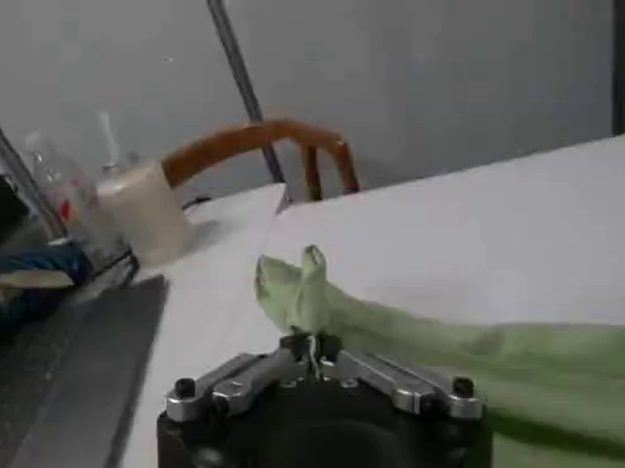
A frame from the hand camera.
- pixel (122, 254) depth (from camera): 0.652 m.
- farther from lens, pixel (470, 239) or pixel (209, 148): Pixel (209, 148).
- pixel (5, 106) camera depth: 1.750 m.
